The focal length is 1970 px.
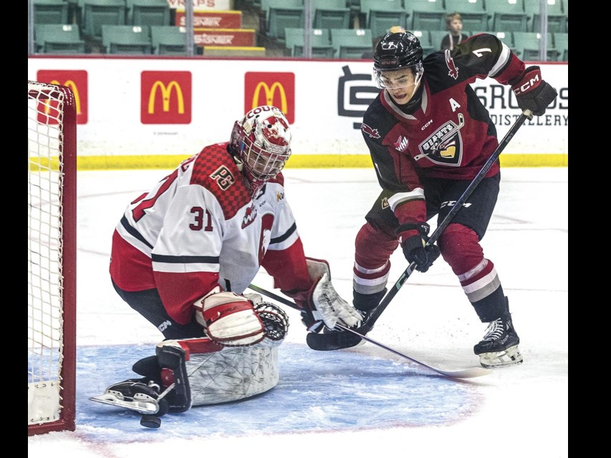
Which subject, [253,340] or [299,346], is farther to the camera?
[299,346]

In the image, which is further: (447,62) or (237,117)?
(237,117)

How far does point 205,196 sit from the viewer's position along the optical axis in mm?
4691

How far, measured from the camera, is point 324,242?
945 cm

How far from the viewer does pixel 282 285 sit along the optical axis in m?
5.59

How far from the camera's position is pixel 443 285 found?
801 cm

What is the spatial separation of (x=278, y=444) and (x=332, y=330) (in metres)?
1.50

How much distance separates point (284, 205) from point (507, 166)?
979 centimetres

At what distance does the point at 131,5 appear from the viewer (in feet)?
46.8

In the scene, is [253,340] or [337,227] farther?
[337,227]

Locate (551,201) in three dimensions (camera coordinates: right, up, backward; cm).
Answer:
(150, 17, -1205)

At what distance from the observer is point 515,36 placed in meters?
15.1

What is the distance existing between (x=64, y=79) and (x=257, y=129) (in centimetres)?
864

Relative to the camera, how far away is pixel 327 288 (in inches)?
217

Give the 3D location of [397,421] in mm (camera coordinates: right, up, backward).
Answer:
(226, -471, -4829)

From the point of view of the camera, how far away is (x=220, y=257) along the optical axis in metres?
5.09

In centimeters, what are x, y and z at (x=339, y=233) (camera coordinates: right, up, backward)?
(17, -2, -988)

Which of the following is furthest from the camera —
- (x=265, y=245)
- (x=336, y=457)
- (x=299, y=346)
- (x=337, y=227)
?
(x=337, y=227)

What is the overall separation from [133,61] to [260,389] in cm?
848

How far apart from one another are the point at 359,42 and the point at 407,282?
22.5 ft

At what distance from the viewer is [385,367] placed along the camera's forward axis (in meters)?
5.86

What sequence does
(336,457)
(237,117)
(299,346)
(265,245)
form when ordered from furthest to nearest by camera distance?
(237,117)
(299,346)
(265,245)
(336,457)

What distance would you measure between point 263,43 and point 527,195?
2.86m
